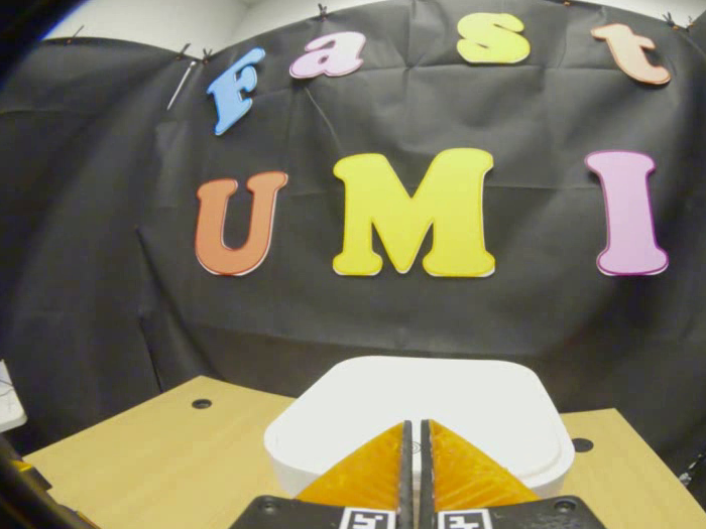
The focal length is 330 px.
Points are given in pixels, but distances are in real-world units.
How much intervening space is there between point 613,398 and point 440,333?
452 millimetres

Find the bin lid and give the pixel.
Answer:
(419, 409)

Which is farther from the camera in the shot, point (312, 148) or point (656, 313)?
point (312, 148)

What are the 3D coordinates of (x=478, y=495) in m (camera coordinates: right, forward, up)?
(0.035, 0.072, -0.085)

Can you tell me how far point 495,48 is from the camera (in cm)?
57.8

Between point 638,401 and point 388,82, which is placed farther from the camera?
point 388,82

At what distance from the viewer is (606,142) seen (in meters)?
0.471

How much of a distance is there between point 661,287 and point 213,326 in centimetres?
111.0

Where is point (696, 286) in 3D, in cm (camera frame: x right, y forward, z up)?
(70.3, 37.6, -3.8)

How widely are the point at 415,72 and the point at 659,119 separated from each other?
60.8 cm

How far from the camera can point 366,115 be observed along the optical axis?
2.329ft

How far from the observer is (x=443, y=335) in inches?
24.80

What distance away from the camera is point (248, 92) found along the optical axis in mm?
864

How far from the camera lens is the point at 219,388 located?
80.1cm

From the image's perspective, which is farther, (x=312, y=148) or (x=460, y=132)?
(x=312, y=148)

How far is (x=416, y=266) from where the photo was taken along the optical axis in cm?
65.6

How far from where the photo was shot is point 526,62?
0.550 metres

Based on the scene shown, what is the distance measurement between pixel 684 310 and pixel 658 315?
7.6 centimetres
